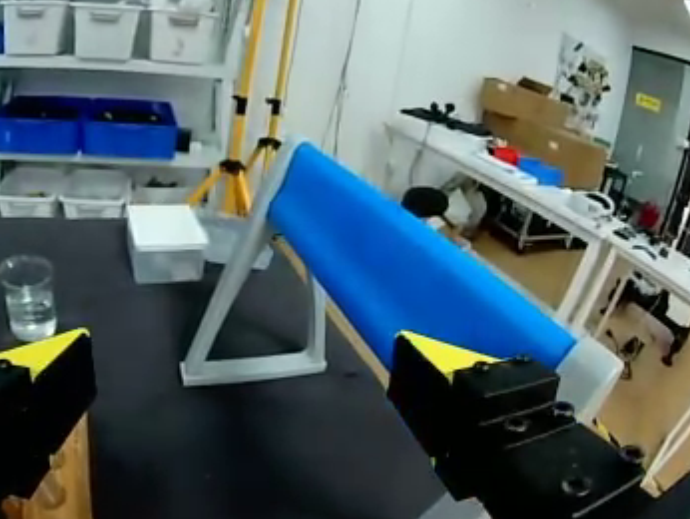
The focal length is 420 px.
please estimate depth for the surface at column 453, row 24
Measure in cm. About 273.2 cm.
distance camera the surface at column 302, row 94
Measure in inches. About 95.6 in.
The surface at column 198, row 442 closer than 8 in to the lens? Nope.
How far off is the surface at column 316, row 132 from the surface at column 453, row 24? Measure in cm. About 138.5 cm.
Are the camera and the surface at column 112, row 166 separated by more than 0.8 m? Yep.
